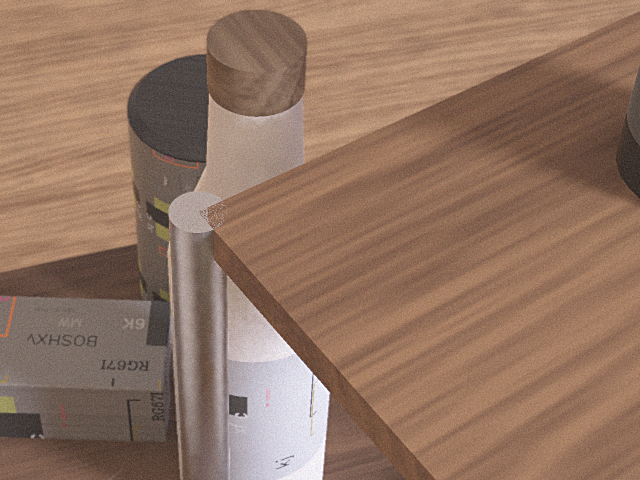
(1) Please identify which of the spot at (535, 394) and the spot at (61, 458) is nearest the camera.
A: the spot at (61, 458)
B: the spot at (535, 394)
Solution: B
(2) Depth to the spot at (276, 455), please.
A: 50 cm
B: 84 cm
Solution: A
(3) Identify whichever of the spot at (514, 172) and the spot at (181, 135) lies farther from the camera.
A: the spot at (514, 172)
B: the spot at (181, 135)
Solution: B
